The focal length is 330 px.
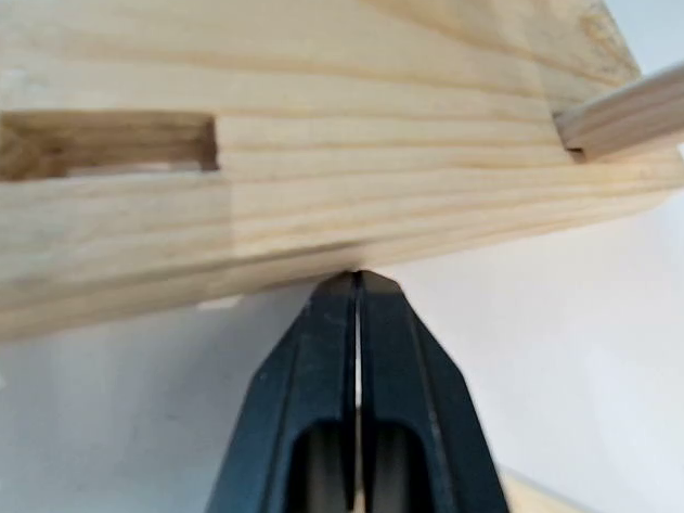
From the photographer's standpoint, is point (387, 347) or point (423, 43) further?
point (423, 43)

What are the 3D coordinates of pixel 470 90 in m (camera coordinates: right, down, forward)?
(0.039, -0.050, 0.102)

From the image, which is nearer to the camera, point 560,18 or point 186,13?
point 186,13

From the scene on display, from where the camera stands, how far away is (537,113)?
0.379ft

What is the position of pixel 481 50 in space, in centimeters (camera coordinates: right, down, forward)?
(4.5, -6.7, 10.9)

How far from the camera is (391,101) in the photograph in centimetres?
8.7

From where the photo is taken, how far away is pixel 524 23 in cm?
12.7

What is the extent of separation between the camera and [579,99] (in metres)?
0.131

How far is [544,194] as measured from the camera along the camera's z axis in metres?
0.107

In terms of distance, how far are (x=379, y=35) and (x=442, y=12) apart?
1.21 inches

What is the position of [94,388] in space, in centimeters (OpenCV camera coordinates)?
(-5.5, 3.0, 7.3)

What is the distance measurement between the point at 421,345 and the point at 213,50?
73 mm

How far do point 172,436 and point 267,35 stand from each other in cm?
9.3

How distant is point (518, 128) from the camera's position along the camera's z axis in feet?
0.355

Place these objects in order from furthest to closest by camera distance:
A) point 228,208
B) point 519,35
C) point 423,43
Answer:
1. point 519,35
2. point 423,43
3. point 228,208

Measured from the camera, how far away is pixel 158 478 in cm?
7.1

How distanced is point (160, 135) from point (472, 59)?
94 millimetres

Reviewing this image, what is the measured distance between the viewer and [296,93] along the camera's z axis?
2.92 inches

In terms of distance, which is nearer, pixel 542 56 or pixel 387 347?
pixel 387 347

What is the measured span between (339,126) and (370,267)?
1.73 inches

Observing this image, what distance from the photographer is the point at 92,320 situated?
7.3cm

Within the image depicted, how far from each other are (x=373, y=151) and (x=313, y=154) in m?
0.016

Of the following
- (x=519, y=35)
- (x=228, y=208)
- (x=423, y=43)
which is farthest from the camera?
(x=519, y=35)
